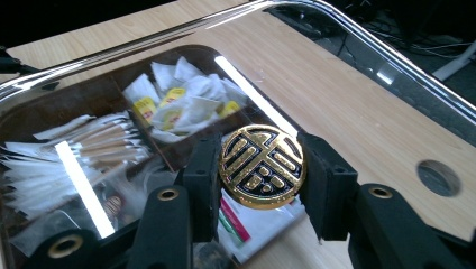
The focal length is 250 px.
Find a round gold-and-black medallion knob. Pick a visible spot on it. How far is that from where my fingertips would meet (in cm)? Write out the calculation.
Where the fingertips would meet: pixel (256, 148), depth ≈ 11.2 cm
Round gold-and-black medallion knob: pixel (262, 166), depth ≈ 9.0 cm
Ahead = object depth - fingertip depth = 9.0 - 11.2 = -2.2 cm
Right of the fingertips ≈ 0.0 cm
Down from the fingertips ≈ 0.5 cm
Straight-line distance = √(ahead² + right² + down²) = √((-2.2)² + 0.0² + 0.5²) = 2.3 cm
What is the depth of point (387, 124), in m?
0.341
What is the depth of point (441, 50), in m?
1.629
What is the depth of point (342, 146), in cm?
31.5
